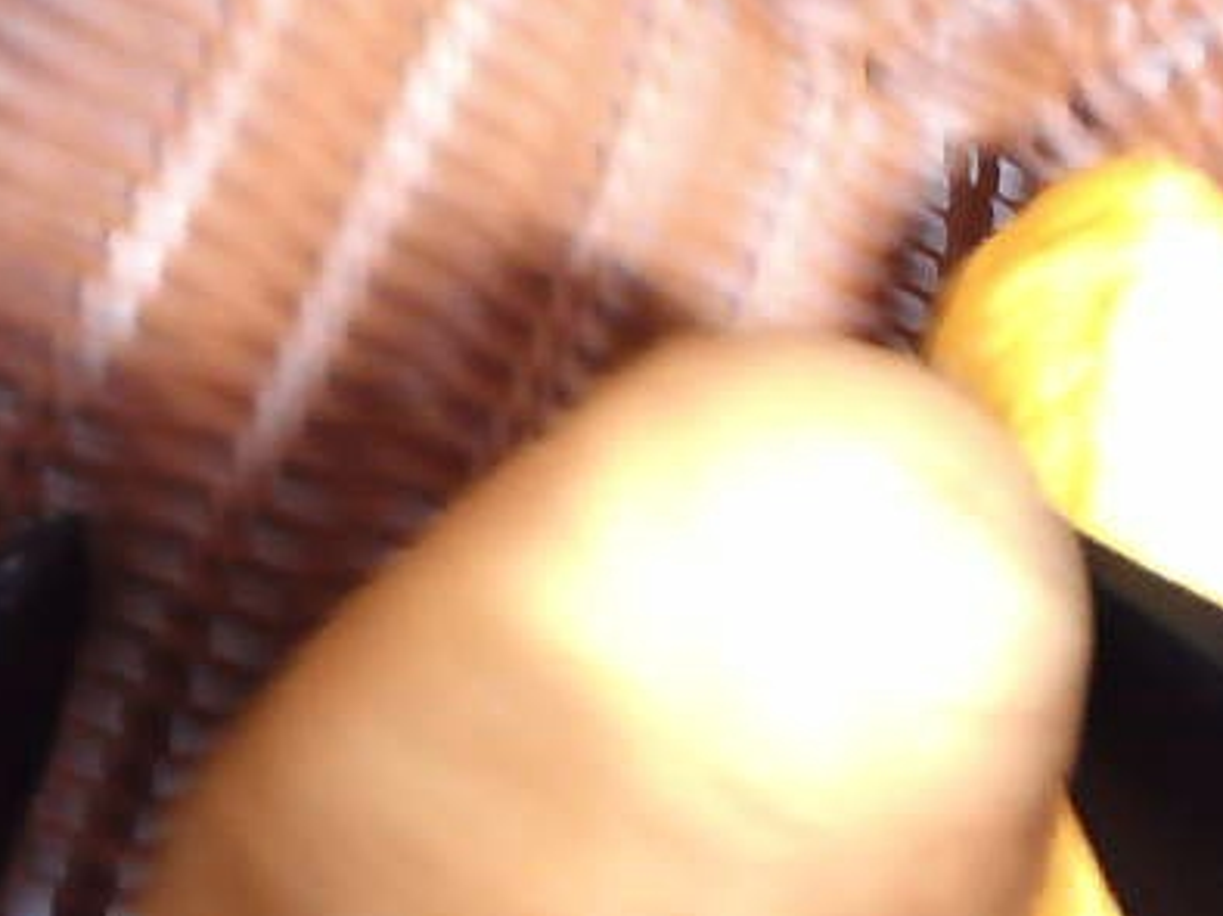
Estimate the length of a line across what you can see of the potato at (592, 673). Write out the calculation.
True size: about 5.6 cm
Opposite edges: (284, 673), (1084, 673)
Apparent size = 1084 - 284 = 800 px
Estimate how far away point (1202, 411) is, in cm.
13.9
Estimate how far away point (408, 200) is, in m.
0.148
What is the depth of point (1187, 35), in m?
0.163
